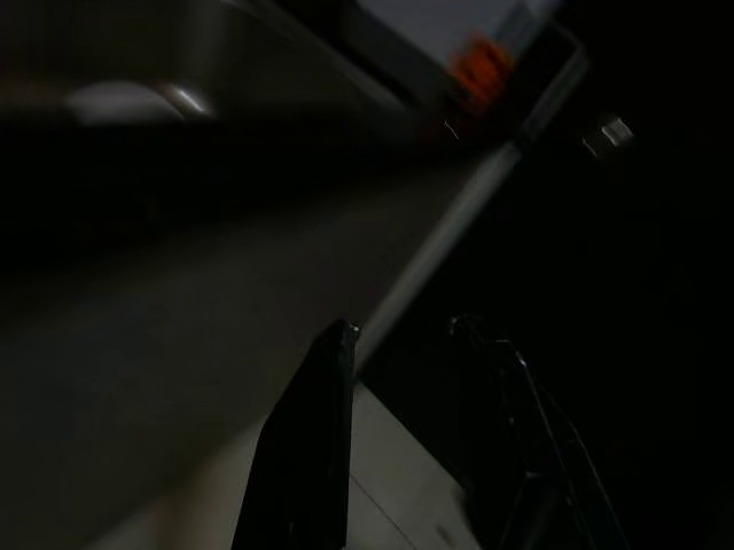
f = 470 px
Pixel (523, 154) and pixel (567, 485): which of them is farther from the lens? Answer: pixel (523, 154)
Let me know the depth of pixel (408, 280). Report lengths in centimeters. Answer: 86.0 cm
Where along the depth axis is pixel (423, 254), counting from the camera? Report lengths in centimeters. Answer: 80.3 cm
